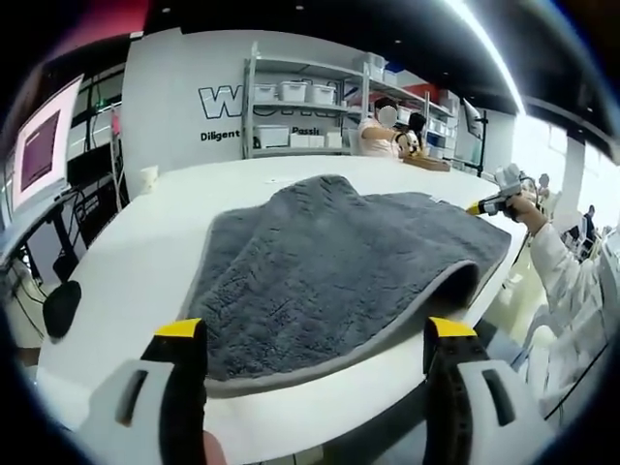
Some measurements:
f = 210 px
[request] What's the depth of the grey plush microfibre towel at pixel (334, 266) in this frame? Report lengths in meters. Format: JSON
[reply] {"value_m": 0.226}
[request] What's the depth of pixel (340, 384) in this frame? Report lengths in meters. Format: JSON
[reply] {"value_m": 0.116}
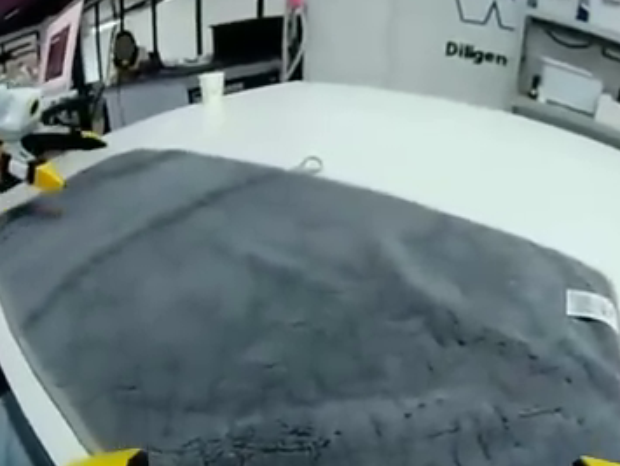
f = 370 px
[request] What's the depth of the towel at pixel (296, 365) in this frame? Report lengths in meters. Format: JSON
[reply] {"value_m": 0.186}
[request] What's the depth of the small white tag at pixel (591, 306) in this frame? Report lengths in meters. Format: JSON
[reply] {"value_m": 0.213}
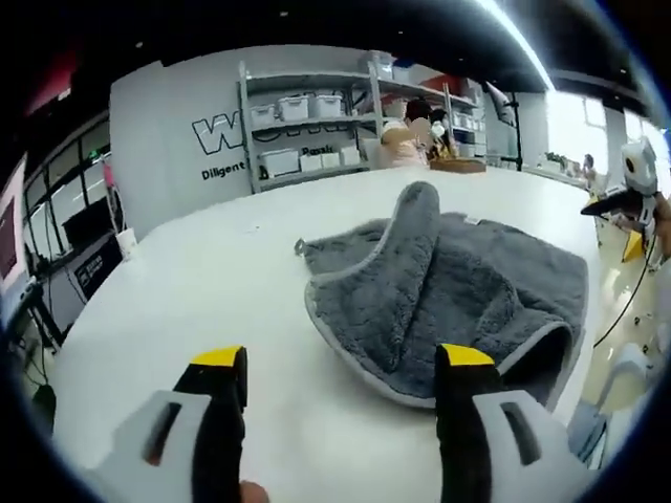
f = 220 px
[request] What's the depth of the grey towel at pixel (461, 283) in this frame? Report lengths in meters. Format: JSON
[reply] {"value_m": 0.187}
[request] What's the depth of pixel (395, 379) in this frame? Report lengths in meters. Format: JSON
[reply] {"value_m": 0.124}
